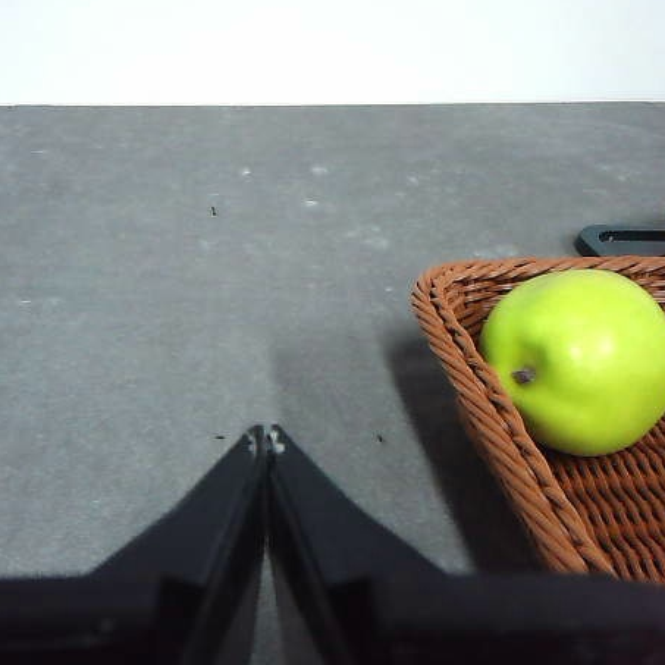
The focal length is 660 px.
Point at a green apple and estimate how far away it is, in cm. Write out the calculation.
Location: (579, 342)
Opposite edges: (539, 276), (637, 439)
Size in the image = √((637 − 539)² + (439 − 276)²) = 190 px
True size ≈ 7.2 cm
Depth = focal length × true size ÷ size in the image = 660 × 7.2 ÷ 190 = 25.0 cm
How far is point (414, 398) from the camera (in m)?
0.332
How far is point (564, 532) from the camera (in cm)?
18.6
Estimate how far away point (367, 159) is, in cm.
61.5
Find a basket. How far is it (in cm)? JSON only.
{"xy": [637, 511], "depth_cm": 25.9}
